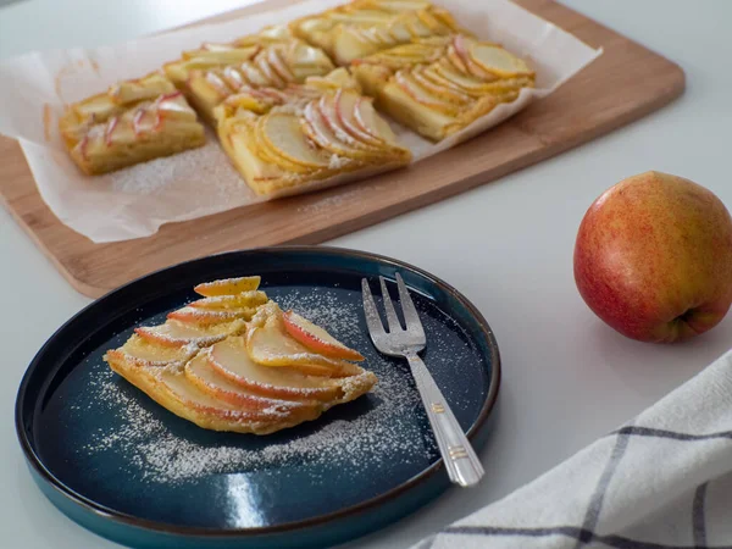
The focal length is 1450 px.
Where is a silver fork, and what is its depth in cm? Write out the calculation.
Pixel: (425, 381)
Edge pixels: (364, 278), (473, 483)
Size in pixels = √((473 - 364)² + (483 - 278)²) = 232 px
Actual size ≈ 9.7 cm
Distance from the camera = focal length · actual size / size in pixels = 1450 · 9.7 / 232 = 60.6 cm
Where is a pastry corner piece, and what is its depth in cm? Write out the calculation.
Pixel: (240, 362)
Edge pixels: (109, 350), (375, 377)
Size in pixels = √((375 - 109)² + (377 - 350)²) = 267 px
Actual size ≈ 11.7 cm
Distance from the camera = focal length · actual size / size in pixels = 1450 · 11.7 / 267 = 63.5 cm
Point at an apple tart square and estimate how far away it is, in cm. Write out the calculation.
Pixel: (306, 134)
Edge pixels: (218, 134), (394, 134)
Size in pixels = 394 - 218 = 176 px
Actual size ≈ 10.8 cm
Distance from the camera = focal length · actual size / size in pixels = 1450 · 10.8 / 176 = 89.0 cm
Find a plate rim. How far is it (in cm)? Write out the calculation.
Pixel: (275, 527)
Edge pixels: (26, 461), (498, 351)
Size in pixels = √((498 - 26)² + (461 - 351)²) = 485 px
Actual size ≈ 19.4 cm
Distance from the camera = focal length · actual size / size in pixels = 1450 · 19.4 / 485 = 58.0 cm
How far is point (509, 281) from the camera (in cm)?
74.7
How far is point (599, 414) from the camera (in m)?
0.644
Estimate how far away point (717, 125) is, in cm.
89.1
